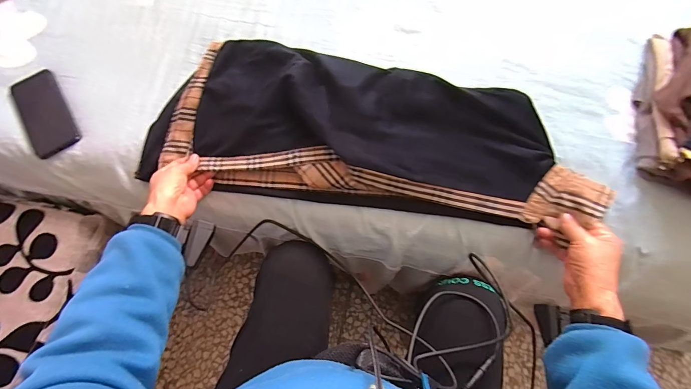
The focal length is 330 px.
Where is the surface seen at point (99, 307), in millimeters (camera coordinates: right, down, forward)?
(-261, 120, 353)

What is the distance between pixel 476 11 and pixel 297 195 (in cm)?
51.1

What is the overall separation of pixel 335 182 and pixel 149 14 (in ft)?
1.746

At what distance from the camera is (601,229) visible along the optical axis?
1.460 ft

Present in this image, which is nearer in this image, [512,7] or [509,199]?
[509,199]

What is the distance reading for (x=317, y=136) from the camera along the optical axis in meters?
0.520

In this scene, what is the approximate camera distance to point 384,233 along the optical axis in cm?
53.5

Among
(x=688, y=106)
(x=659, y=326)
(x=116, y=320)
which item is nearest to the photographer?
(x=116, y=320)

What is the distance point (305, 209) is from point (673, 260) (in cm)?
56.7

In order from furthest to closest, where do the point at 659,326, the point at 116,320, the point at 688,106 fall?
the point at 659,326, the point at 688,106, the point at 116,320

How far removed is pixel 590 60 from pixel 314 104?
19.96 inches

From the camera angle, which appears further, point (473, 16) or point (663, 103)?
point (473, 16)

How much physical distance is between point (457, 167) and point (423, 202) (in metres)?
0.073

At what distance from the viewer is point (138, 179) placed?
1.856 feet

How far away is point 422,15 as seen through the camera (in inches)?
25.43

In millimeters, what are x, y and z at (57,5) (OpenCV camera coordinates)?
(-599, -393, 695)

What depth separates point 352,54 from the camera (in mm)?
611

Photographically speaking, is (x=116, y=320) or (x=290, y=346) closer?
(x=116, y=320)

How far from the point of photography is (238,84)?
1.856 feet

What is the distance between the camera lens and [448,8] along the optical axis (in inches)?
25.96

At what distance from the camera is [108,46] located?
634 mm

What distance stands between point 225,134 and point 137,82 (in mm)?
221

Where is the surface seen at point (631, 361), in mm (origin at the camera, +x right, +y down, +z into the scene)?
(297, 173, 346)
